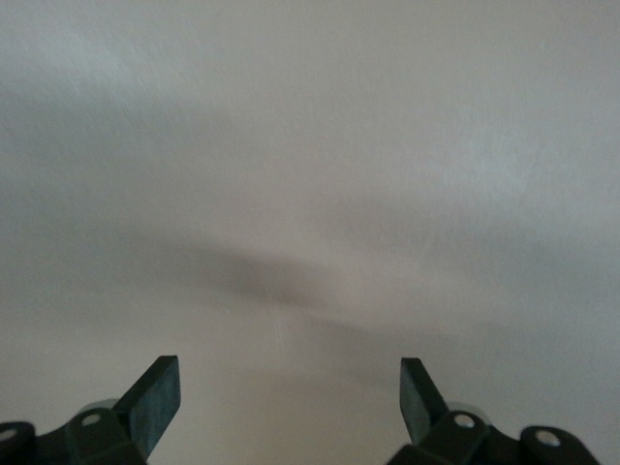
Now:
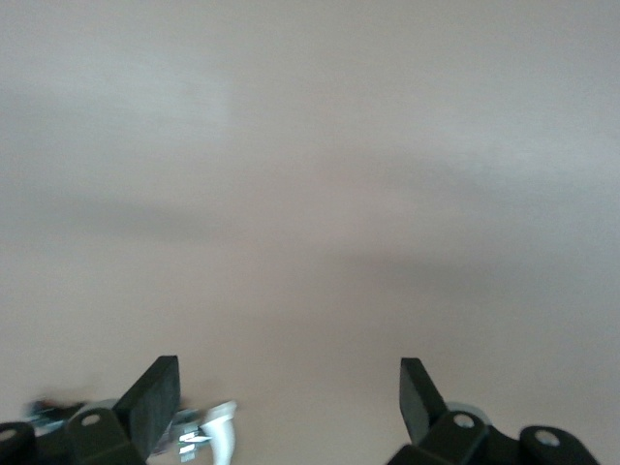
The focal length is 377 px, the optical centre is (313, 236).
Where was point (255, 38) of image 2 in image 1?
out of view
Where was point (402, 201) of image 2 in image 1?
[92, 41]
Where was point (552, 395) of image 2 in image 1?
[375, 437]
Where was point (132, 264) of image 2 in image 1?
out of view
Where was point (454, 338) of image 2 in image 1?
[202, 316]
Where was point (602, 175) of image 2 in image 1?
[461, 39]
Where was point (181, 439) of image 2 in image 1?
out of view
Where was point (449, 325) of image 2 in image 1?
[191, 290]
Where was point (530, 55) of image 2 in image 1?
out of view
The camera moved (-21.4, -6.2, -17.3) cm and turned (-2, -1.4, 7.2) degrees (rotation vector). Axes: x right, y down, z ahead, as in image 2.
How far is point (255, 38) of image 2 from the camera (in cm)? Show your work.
Same point in image 1: out of view, so can't triangulate
Depth by eye ≈ 33.1 cm
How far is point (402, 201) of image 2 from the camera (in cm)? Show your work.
Same point in image 1: (92, 41)
Lens distortion: small
Corrected for the turn = (92, 41) rotated by (2, 1.4, -7.2) degrees = (77, 56)
Shift in x = 77 − 402 = -325 px
Pixels from centre = 77 − 313 = -236 px
Depth = (focal length × move right − pixels from centre × move ahead) ÷ shift = (377 × (-21.4) − (-236) × (-17.3)) ÷ (-325) = (-8067.8 − 4082.8) ÷ (-325) = -12150.6 ÷ (-325) = 37.4 cm
